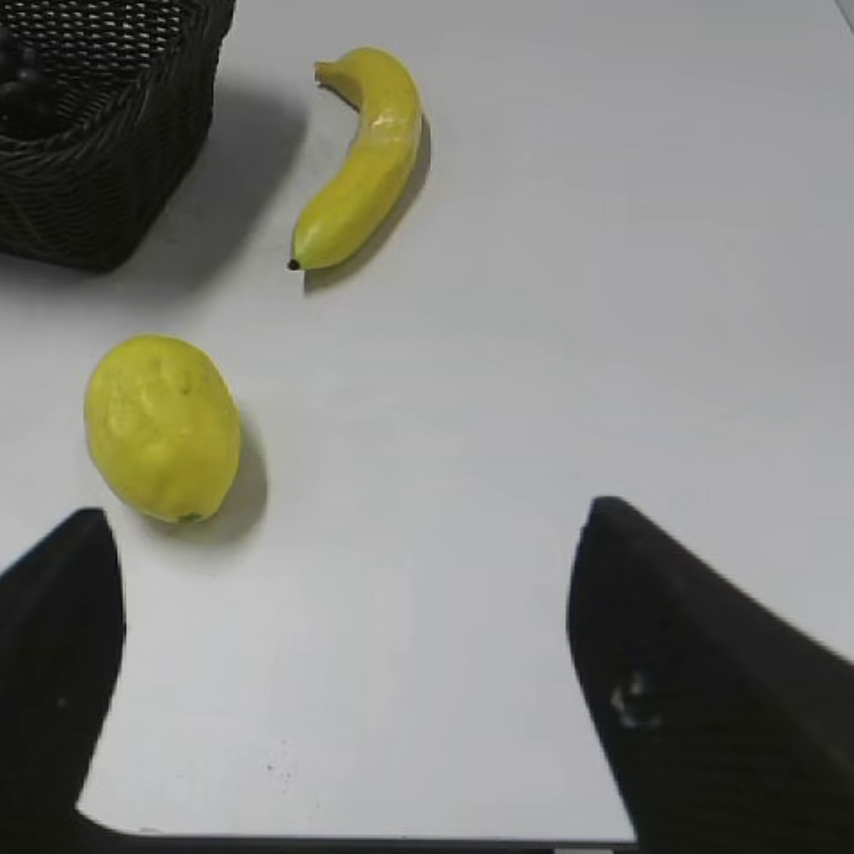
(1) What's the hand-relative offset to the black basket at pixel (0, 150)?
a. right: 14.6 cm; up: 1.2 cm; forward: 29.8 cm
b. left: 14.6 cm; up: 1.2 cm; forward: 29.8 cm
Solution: b.
